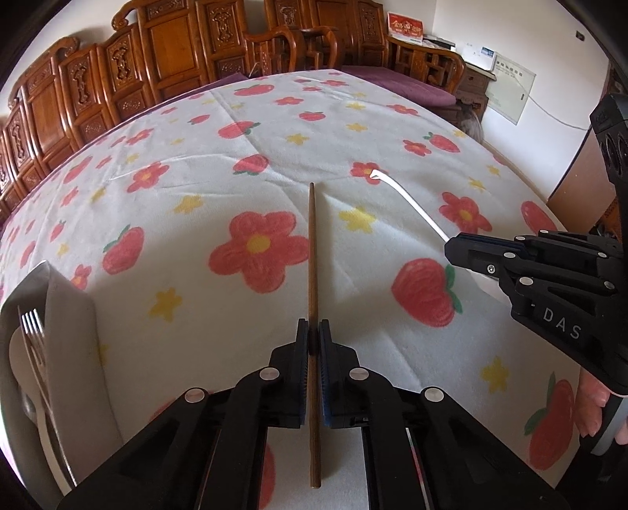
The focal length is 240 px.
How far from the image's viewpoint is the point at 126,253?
156 mm

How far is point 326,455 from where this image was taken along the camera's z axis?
0.306 feet

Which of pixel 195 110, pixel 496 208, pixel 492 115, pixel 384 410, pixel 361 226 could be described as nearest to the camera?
pixel 384 410

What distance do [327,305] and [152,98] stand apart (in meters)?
1.177

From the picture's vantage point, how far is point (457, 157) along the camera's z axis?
0.789 ft

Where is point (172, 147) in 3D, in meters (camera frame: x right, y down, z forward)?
(-0.180, -0.153, 0.243)

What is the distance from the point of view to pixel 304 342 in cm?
9.6

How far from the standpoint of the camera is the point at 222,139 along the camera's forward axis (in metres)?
0.242

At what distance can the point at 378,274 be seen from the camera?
14.9 centimetres

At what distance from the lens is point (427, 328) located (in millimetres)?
130

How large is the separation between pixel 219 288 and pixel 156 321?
4.9 centimetres

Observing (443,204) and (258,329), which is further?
(443,204)

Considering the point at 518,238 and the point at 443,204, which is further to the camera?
the point at 443,204

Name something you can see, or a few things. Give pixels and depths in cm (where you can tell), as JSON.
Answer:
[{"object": "brown chopstick", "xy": [313, 251], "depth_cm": 15.7}, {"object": "fork", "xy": [33, 334]}]

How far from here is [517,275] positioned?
88 mm

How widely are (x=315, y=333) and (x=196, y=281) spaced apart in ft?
0.274

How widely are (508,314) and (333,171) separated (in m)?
0.190

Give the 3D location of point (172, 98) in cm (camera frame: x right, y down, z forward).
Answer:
(-59.7, -71.6, 70.4)
